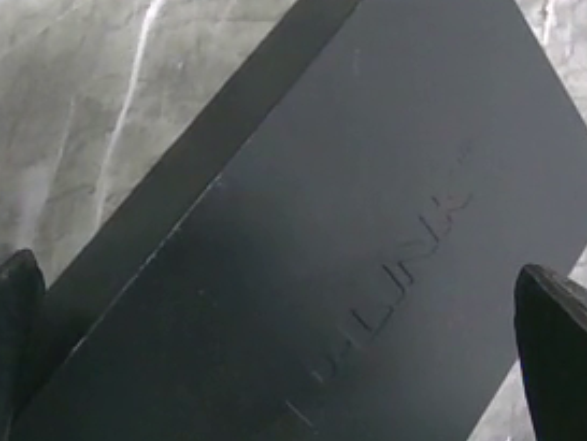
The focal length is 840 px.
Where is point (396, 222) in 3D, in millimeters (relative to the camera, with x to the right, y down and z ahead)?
(22, 0, 183)

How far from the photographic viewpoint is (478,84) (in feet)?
0.629

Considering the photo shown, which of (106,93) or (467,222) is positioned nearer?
(106,93)

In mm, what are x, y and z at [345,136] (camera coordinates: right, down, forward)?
(11, -17, 171)

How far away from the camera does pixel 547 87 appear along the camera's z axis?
206mm

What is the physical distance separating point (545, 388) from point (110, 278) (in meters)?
0.077

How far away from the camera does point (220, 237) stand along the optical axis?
0.157 metres

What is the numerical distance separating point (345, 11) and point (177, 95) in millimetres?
39

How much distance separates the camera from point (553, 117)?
20.9cm

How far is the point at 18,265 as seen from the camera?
14.4 cm

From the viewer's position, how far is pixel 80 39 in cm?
16.3

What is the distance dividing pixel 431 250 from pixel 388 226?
15 mm

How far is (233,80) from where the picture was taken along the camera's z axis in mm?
180

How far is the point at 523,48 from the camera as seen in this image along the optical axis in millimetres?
199

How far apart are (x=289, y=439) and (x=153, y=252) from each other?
5.2cm

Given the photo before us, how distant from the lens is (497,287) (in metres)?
0.206

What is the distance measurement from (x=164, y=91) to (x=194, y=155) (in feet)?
0.059

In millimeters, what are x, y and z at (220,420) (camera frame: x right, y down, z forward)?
(-14, 38, 163)

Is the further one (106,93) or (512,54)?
(512,54)

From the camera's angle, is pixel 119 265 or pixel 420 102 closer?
pixel 119 265

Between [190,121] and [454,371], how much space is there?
0.085 m
